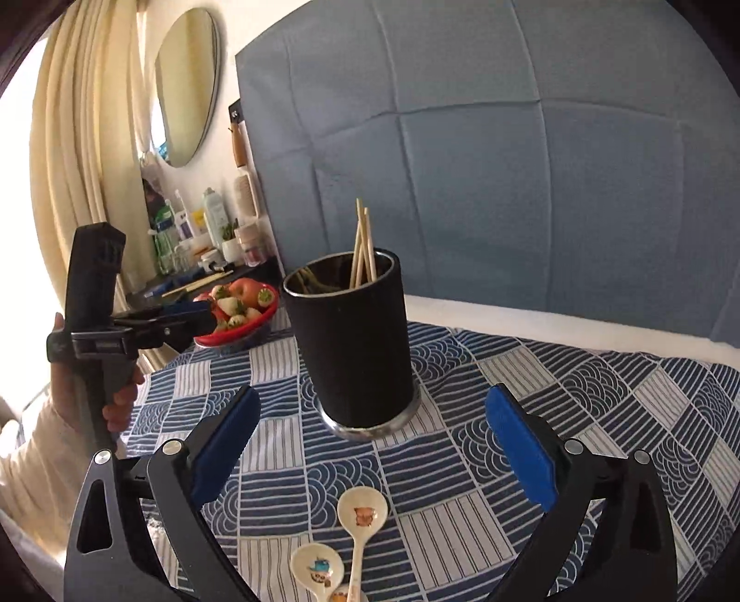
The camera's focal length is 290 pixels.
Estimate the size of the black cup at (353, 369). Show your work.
Real size ~ 19.2 cm
Endpoints: (337, 254), (364, 438)
Size in pixels = sqrt((364 - 337)**2 + (438 - 254)**2) = 186 px
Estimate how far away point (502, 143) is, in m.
0.296
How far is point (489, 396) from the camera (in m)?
0.107
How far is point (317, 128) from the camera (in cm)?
43.3
